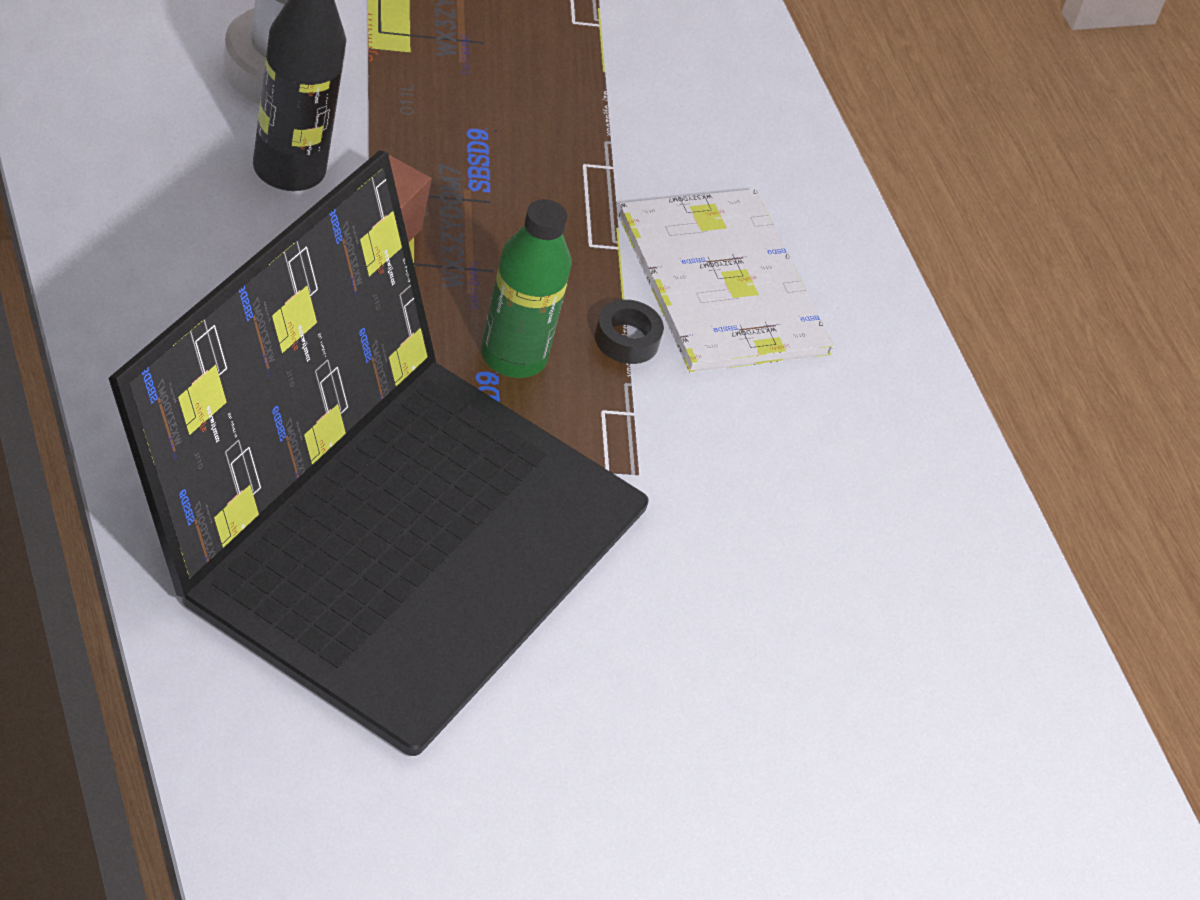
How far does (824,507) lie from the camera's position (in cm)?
218.4

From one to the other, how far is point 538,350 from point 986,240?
134.0cm

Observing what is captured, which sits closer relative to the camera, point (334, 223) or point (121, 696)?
point (334, 223)

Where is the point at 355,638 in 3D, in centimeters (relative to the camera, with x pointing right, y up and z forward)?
(-17.1, -13.2, 200.1)

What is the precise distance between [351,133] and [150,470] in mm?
511

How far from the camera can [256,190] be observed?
7.531 feet

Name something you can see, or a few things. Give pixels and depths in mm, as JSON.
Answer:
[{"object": "bottle", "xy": [528, 293], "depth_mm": 2141}, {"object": "book", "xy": [724, 280], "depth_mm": 2309}]

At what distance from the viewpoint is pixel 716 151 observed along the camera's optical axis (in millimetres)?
2427

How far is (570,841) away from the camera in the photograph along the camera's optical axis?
1941 millimetres

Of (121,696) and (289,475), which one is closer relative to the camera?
(289,475)

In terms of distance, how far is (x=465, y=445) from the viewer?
2138 mm

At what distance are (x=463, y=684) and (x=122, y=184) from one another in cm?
54.6

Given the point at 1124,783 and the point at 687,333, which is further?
the point at 687,333

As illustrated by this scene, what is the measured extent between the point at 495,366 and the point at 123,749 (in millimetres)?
726

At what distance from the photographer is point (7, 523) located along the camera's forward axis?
1.693 m

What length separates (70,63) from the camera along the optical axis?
235.3 centimetres

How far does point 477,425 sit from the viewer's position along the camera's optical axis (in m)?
2.155

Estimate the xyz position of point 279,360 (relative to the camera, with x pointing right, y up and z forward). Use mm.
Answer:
(-227, 63, 2030)
